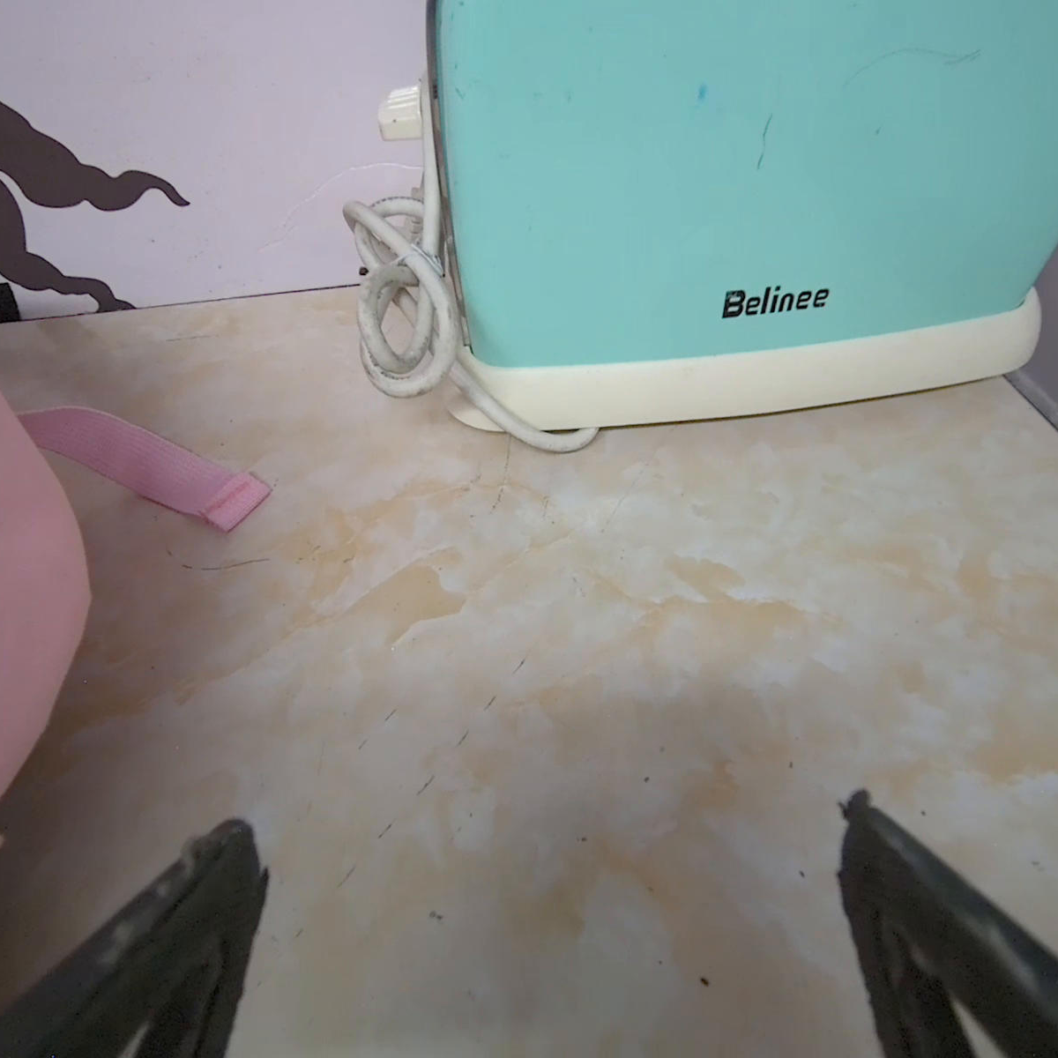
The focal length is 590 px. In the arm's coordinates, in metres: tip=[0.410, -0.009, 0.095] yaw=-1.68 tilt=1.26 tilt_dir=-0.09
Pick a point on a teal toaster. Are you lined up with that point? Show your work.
Teal toaster: pixel (735, 207)
Going straight down, the gripper lands at: (569, 968)
Error right in the picture ~ 0.068 m
Error up in the picture ~ 0.199 m
Picture right, in the arm's axes = (cos(yaw), sin(yaw)) = (cos(-1.68), sin(-1.68)) = (-0.109, -0.994)
Picture up, in the arm's axes = (-sin(yaw), cos(yaw)) = (0.994, -0.109)
Move = error right * picture right + error up * picture up = 0.068 * (-0.109, -0.994) + 0.199 * (0.994, -0.109) = (0.190, -0.089) m
New position = tip + move = (0.410, -0.009) + (0.190, -0.089) = (0.600, -0.098) m
Length of the move = sqrt(0.190**2 + (-0.089)**2) = 0.210 m
Lined up (within 0.02 m)? 0.210 >= 0.02, so no
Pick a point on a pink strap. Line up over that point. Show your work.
Pink strap: pixel (112, 446)
Going straight down, the gripper lands at: (569, 968)
Error right in the picture ~ -0.214 m
Error up in the picture ~ 0.189 m
Picture right, in the arm's axes = (cos(yaw), sin(yaw)) = (cos(-1.68), sin(-1.68)) = (-0.109, -0.994)
Picture up, in the arm's axes = (-sin(yaw), cos(yaw)) = (0.994, -0.109)
Move = error right * picture right + error up * picture up = -0.214 * (-0.109, -0.994) + 0.189 * (0.994, -0.109) = (0.211, 0.192) m
New position = tip + move = (0.410, -0.009) + (0.211, 0.192) = (0.621, 0.183) m
Length of the move = sqrt(0.211**2 + 0.192**2) = 0.285 m
Lined up already (within 0.02 m)? 0.285 >= 0.02, so no
